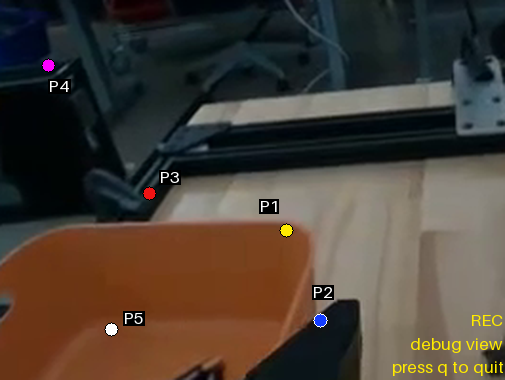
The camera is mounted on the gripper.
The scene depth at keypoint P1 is 37.6 centimeters.
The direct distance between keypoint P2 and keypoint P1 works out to 28.0 centimeters.
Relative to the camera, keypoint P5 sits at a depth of 45.1 centimeters.
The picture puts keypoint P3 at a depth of 59.6 centimeters.
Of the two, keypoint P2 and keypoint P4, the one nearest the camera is keypoint P2.
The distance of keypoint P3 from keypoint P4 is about 198.3 centimeters.
